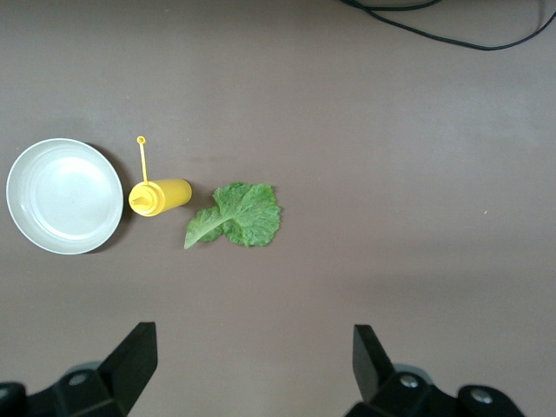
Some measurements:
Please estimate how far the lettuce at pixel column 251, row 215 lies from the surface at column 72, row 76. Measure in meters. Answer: 0.384 m
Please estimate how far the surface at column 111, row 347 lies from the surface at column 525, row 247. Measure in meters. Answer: 0.771 m
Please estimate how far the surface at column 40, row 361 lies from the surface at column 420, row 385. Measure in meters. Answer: 0.757 m
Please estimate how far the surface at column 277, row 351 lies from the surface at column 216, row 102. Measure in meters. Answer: 0.457 m
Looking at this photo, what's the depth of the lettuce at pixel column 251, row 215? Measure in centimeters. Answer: 57.1 cm
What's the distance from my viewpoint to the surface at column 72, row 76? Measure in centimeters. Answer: 56.5 cm
